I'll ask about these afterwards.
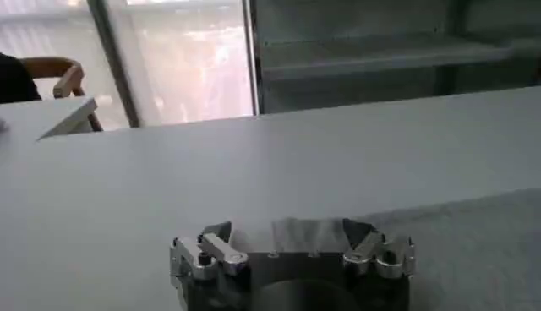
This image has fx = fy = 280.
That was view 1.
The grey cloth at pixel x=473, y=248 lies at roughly 19.6 centimetres from the camera.
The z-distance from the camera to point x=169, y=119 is 163.3 centimetres.
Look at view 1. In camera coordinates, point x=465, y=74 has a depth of 123.9 centimetres.
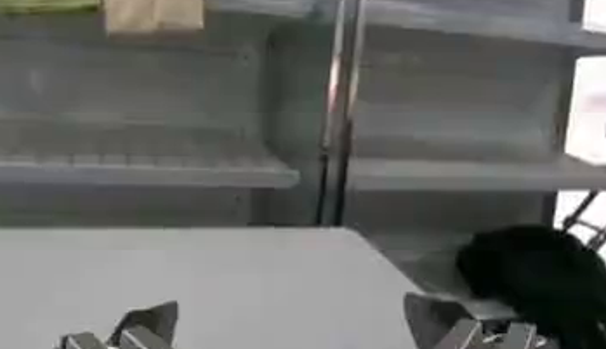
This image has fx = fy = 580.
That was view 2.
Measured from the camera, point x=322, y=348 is 44.5 centimetres away.
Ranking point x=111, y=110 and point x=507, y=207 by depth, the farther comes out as point x=507, y=207.
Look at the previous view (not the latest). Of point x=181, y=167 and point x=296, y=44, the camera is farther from point x=296, y=44.
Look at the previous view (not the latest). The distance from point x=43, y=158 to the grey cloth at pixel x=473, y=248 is 47.1 centimetres.
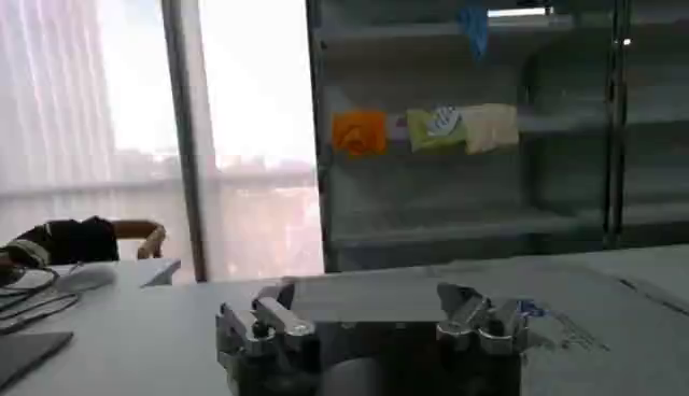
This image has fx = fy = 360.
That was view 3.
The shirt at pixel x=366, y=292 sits 60.9 centimetres from the camera.
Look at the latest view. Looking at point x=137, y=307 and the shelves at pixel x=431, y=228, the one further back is the shelves at pixel x=431, y=228.
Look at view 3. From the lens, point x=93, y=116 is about 183.7 centimetres away.
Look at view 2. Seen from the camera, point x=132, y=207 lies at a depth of 152.8 centimetres.
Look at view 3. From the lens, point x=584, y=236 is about 128.2 centimetres away.
